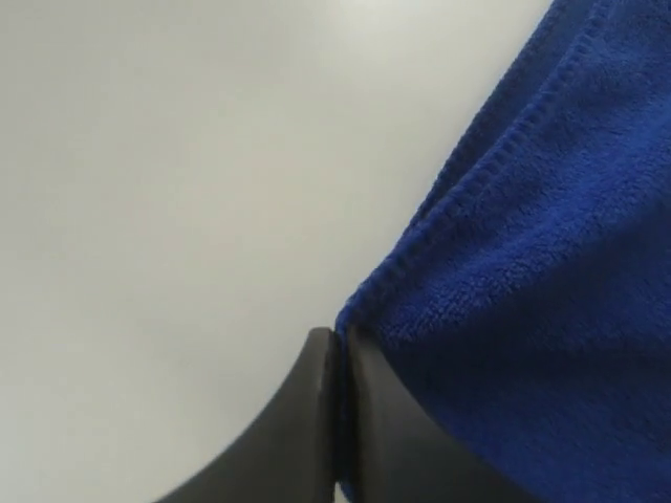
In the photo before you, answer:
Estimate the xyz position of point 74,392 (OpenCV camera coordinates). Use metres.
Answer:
(-0.086, 0.055, 0.174)

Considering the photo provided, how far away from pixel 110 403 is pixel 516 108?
166 mm

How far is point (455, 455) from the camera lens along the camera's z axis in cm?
6.9

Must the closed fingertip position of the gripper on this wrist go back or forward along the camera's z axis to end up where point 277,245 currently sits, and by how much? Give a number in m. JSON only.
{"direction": "forward", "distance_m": 0.061}

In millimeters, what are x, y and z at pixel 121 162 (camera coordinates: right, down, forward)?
(-81, -25, 197)

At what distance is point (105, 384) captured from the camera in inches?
6.85

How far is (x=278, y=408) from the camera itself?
0.271 ft

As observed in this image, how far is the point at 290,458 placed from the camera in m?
0.07

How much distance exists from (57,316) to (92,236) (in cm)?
3.0

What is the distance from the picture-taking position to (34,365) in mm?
178

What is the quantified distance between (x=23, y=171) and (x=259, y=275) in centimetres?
10.2

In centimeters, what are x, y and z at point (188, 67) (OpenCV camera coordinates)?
(-5.8, -6.4, 20.7)

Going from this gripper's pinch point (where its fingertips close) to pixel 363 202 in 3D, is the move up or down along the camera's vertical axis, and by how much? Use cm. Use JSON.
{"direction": "up", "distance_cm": 4.1}

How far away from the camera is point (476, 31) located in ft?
0.65

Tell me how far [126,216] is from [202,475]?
0.470 ft

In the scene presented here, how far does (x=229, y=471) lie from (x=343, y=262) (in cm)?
11.3

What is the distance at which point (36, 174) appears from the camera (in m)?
0.20

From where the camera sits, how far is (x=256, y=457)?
0.07 m

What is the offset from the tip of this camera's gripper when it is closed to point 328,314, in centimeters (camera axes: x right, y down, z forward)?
(-0.3, -0.3, 5.0)

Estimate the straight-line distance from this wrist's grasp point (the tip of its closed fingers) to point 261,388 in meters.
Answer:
0.06

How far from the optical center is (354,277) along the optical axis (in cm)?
17.4

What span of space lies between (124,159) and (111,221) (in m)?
0.03
